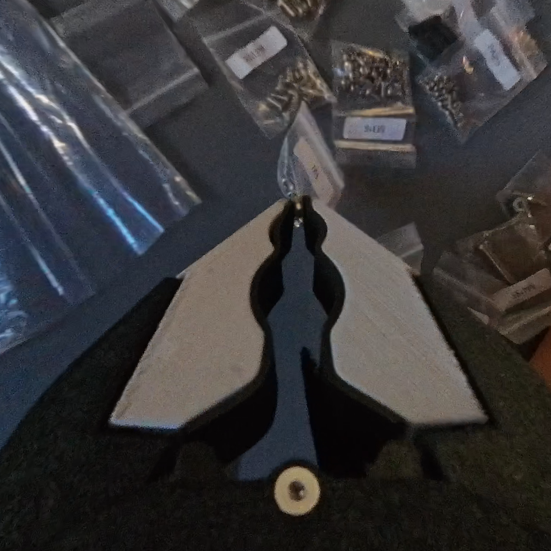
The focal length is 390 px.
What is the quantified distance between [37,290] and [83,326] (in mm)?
23

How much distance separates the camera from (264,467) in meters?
0.182

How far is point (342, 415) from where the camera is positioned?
2.89 inches

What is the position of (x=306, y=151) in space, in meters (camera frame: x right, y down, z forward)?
(0.014, -0.052, 0.159)

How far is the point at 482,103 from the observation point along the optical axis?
182 millimetres

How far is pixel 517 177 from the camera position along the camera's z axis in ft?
0.610

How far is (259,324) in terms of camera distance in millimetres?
84

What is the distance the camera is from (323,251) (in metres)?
0.102

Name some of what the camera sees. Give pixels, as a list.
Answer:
- small clear zip bag (307,163)

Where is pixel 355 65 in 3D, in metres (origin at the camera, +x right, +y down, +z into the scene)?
(0.039, -0.100, 0.176)

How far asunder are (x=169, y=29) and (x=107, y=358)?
0.154 meters

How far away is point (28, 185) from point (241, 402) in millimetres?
149

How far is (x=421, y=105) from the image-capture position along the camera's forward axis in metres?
0.180

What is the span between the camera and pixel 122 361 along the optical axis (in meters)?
0.078
